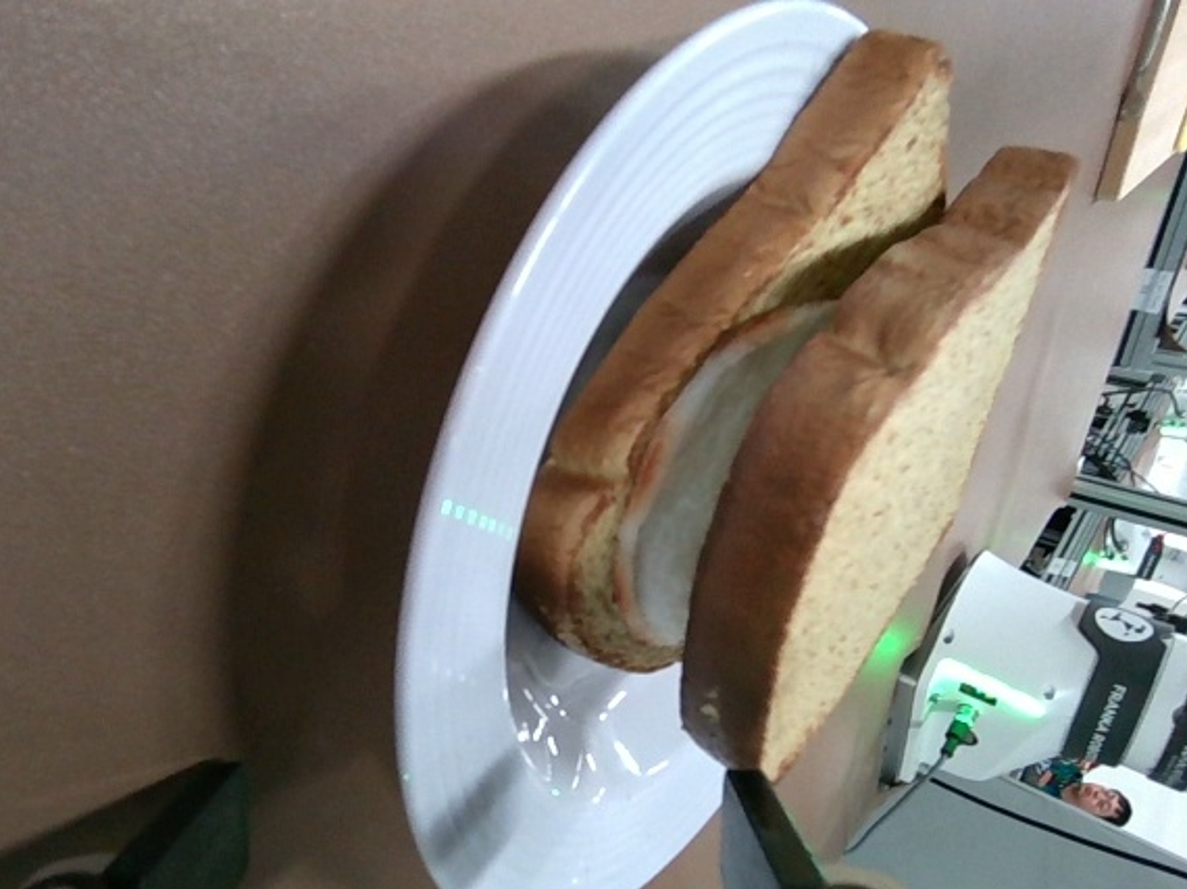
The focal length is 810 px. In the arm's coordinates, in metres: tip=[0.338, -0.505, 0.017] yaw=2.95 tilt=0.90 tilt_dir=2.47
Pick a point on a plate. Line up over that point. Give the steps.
Plate: pixel (554, 779)
Going straight down, the gripper lands at: (484, 814)
Error right in the image ≈ 0.023 m
Error up in the image ≈ -0.009 m (measured parallel to the ground, though from here the point appears above the landing spot)
Image right, in the arm's axes = (cos(yaw), sin(yaw)) = (cos(2.95), sin(2.95)) = (-0.982, 0.190)
Image up, in the arm's axes = (-sin(yaw), cos(yaw)) = (-0.190, -0.982)
Move = error right · image right + error up · image up = 0.023 · (-0.982, 0.190) + (-0.009) · (-0.190, -0.982) = (-0.021, 0.013) m
Target = tip + move = (0.338, -0.505) + (-0.021, 0.013) = (0.317, -0.492) m
Distance to move = √((-0.021)² + 0.013²) = 0.025 m
Lined up already (within 0.02 m)? 0.025 ≥ 0.02, so no
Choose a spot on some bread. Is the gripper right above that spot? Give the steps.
Bread: pixel (854, 456)
Going straight down, the gripper lands at: (484, 814)
Error right in the image ≈ 0.043 m
Error up in the image ≈ 0.077 m
Image right, in the arm's axes = (cos(yaw), sin(yaw)) = (cos(2.95), sin(2.95)) = (-0.982, 0.190)
Image up, in the arm's axes = (-sin(yaw), cos(yaw)) = (-0.190, -0.982)
Move = error right · image right + error up · image up = 0.043 · (-0.982, 0.190) + 0.077 · (-0.190, -0.982) = (-0.057, -0.067) m
Target = tip + move = (0.338, -0.505) + (-0.057, -0.067) = (0.281, -0.572) m
Distance to move = √((-0.057)² + (-0.067)²) = 0.088 m
Lined up (within 0.02 m)? 0.088 ≥ 0.02, so no
